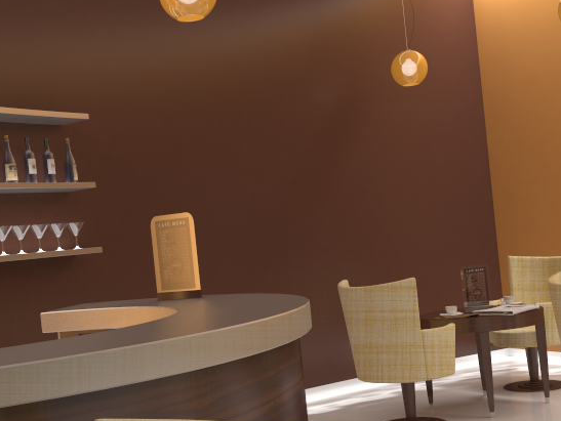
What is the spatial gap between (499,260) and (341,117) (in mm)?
2171

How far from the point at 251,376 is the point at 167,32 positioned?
14.7 ft

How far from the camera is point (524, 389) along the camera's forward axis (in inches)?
275

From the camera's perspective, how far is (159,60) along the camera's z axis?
6735 mm

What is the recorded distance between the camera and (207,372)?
2612 millimetres

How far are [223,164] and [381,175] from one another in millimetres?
1655

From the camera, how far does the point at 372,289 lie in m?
5.81

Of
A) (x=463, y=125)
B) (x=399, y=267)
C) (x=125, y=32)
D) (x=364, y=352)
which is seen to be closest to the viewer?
(x=364, y=352)

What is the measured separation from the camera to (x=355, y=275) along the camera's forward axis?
25.6 feet

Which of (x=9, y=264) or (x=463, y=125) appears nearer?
(x=9, y=264)

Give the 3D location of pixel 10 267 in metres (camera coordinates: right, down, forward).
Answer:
(-1.66, 0.35, 5.53)

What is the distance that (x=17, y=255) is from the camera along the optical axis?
5261 mm

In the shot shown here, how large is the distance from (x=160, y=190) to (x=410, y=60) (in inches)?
92.3

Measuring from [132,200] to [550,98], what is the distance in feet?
12.6

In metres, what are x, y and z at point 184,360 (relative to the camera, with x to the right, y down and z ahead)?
(-0.26, 0.41, 2.47)

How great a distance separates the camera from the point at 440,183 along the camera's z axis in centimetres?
841

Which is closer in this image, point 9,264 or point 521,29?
point 9,264

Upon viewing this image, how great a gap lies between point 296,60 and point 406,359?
2.94 m

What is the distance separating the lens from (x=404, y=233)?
8.14 meters

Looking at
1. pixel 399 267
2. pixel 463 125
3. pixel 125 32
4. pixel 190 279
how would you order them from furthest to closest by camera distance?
pixel 463 125, pixel 399 267, pixel 125 32, pixel 190 279

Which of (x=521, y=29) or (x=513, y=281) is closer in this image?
(x=513, y=281)

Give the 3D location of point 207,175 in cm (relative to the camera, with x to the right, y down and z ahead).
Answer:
(-56, -27, 695)

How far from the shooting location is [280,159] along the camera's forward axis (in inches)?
293
